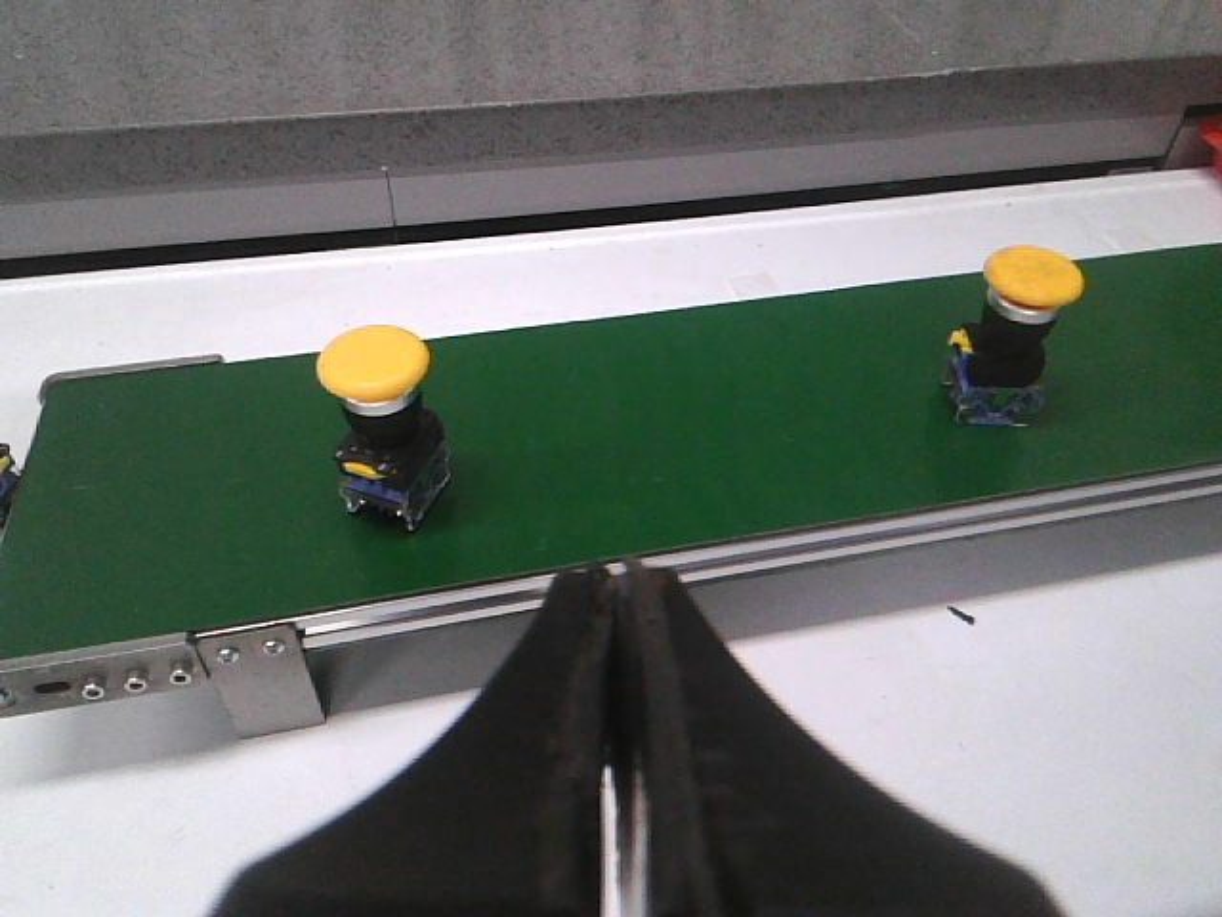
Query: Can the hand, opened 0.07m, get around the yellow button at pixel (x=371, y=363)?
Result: Yep.
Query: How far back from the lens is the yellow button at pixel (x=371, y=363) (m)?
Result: 0.338m.
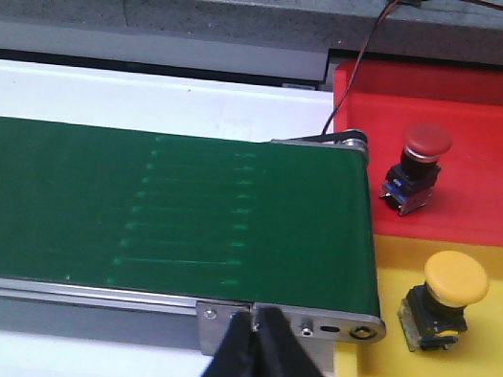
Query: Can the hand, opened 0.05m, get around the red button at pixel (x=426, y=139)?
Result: Yep.
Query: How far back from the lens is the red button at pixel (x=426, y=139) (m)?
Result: 0.369m.
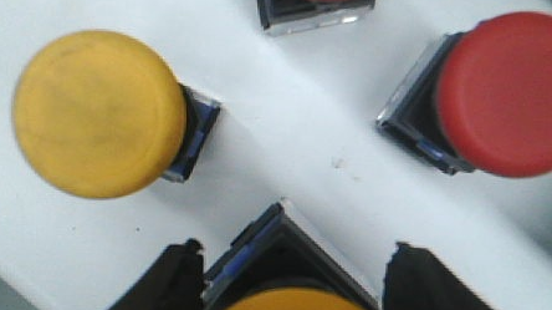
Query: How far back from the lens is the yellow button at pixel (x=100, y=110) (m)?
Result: 0.137m.
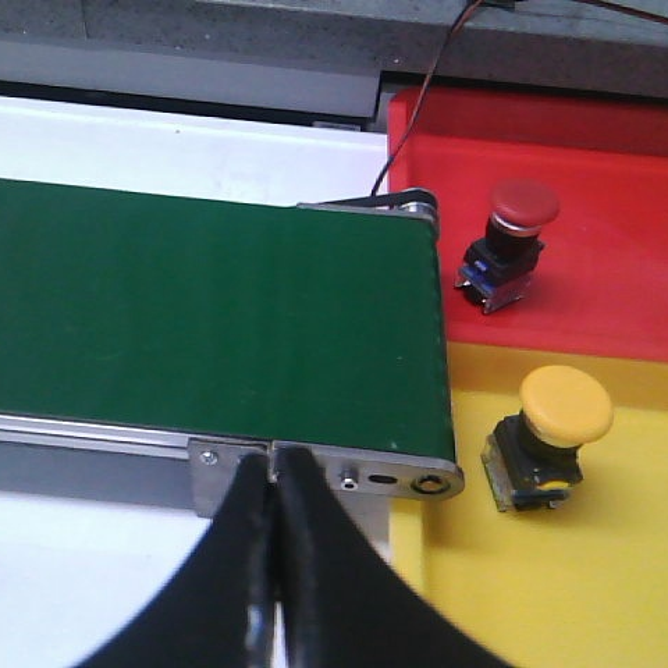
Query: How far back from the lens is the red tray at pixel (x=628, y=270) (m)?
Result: 0.446m.
